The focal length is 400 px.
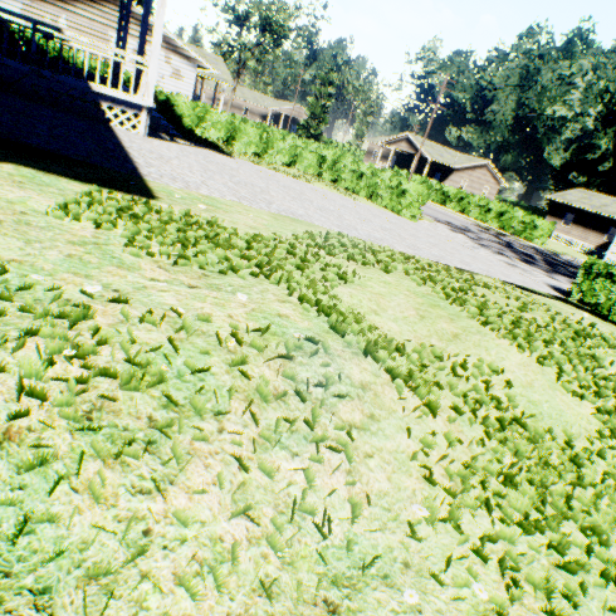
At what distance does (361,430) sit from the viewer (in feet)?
8.21

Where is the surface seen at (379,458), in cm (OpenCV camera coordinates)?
(43, 89, 243)

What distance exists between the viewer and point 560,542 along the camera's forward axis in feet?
7.79

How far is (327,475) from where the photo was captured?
220cm

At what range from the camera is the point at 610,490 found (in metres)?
3.01

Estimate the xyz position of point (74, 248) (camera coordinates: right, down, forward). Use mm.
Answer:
(-1749, -462, 3148)

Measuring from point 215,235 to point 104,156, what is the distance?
3.95m

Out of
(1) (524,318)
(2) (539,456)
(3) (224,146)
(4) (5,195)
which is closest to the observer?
(2) (539,456)

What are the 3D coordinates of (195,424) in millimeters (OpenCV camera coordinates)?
(-548, 569, 2072)

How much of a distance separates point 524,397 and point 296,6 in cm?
4977

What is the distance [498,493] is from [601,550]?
61 centimetres

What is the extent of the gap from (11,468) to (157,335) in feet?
3.17

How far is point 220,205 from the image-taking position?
6.34 meters

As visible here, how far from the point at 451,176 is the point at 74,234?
55177 millimetres

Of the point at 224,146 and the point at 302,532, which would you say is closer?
the point at 302,532

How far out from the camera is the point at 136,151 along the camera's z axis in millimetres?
8430

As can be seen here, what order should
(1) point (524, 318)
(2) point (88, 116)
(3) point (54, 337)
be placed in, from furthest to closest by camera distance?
1. (2) point (88, 116)
2. (1) point (524, 318)
3. (3) point (54, 337)

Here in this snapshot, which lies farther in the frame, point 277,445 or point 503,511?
point 503,511

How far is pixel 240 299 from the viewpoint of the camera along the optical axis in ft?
10.4

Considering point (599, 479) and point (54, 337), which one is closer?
point (54, 337)

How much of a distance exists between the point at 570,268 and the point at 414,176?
23429 mm

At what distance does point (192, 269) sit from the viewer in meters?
3.41

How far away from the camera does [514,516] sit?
252 cm
